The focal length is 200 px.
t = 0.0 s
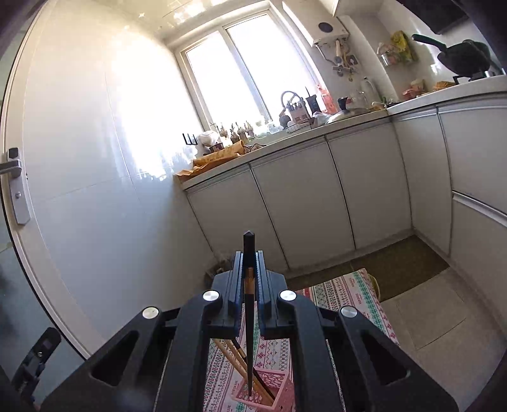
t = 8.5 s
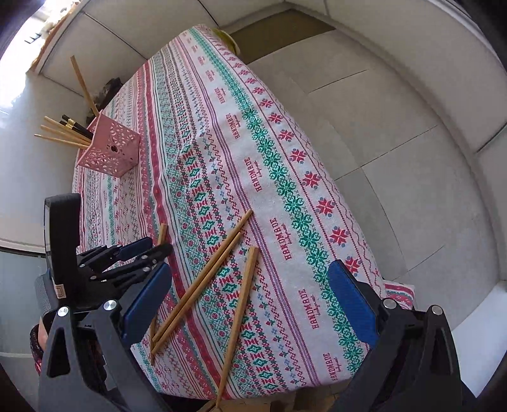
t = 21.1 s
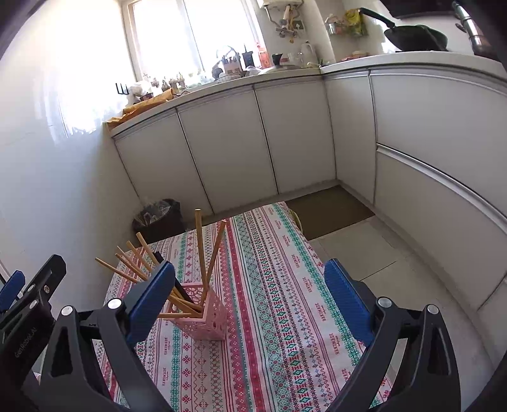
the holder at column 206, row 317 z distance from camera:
25.4 cm
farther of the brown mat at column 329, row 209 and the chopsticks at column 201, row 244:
the brown mat
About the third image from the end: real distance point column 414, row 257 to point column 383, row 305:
36.7 cm
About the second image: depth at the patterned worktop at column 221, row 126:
23.0 cm
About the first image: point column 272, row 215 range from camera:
101.3 cm
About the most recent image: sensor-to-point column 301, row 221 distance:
104.2 cm
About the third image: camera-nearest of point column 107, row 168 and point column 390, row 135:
point column 390, row 135
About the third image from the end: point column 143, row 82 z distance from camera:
90.7 cm
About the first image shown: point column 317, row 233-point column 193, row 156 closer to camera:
point column 317, row 233
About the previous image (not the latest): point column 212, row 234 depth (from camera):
21.3 cm
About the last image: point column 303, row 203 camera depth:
117.4 cm
